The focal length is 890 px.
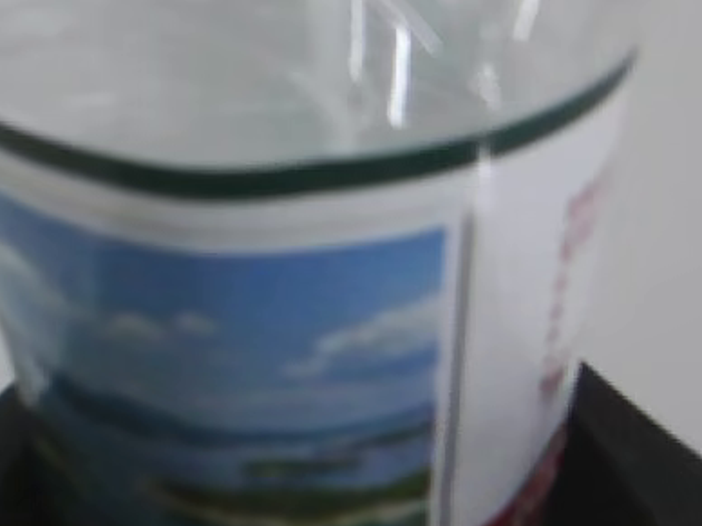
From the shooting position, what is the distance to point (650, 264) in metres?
0.389

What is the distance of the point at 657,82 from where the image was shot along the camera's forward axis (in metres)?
0.387

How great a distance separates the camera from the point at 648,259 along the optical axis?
1.276ft

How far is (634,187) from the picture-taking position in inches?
15.07

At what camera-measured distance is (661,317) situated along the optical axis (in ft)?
1.268

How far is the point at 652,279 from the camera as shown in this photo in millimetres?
388

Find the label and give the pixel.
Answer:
(250, 382)
